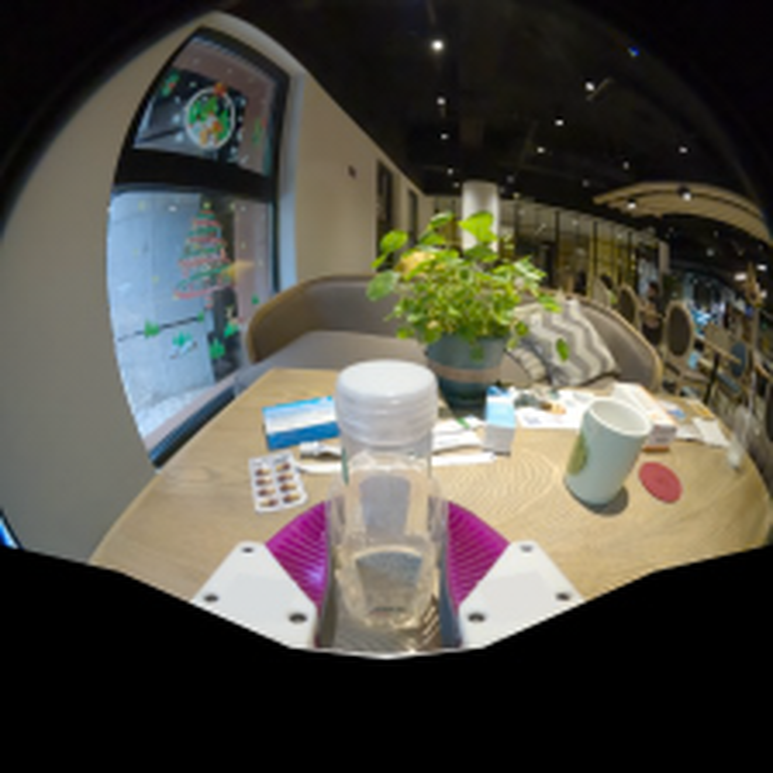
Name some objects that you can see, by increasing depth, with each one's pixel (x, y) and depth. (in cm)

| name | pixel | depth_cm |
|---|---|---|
| white mug | [612, 436] | 22.5 |
| pill blister pack | [277, 484] | 30.0 |
| blue medicine box | [502, 419] | 35.3 |
| blue medicine box | [312, 419] | 37.8 |
| potted green plant | [464, 305] | 39.6 |
| patterned cushion | [591, 360] | 107.5 |
| patterned cushion | [522, 357] | 121.7 |
| grey sofa | [326, 322] | 148.8 |

